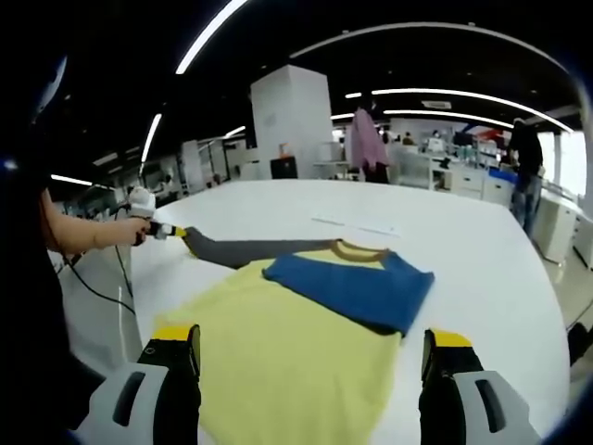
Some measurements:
Estimate depth: the surface at (258, 80). Answer: 2.62m
What distance is the surface at (458, 128) from the camera at? Answer: 3.53m
Estimate the distance that separates the surface at (307, 154) and the surface at (430, 315). Answer: 3.09m
Distance of the surface at (307, 154) from the lens? Answer: 2.95m
